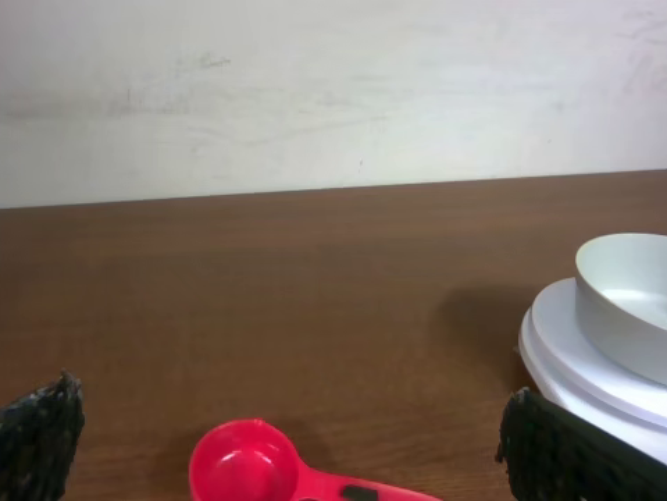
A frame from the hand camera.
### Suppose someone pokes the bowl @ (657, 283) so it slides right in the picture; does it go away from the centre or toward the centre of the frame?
Away from the centre.

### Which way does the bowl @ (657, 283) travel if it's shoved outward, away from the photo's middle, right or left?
Right.

